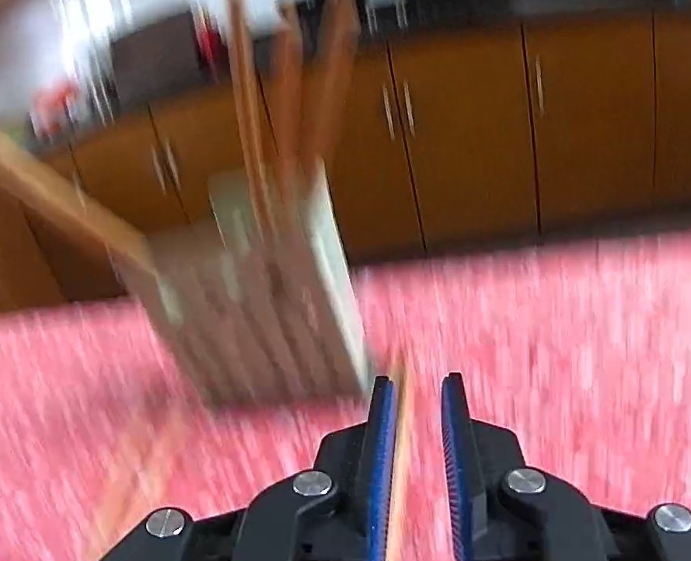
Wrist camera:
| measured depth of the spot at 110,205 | 61in |
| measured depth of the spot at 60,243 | 65in |
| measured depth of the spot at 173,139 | 55in |
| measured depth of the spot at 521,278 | 15in |
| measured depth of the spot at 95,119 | 59in |
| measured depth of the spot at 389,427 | 4in |
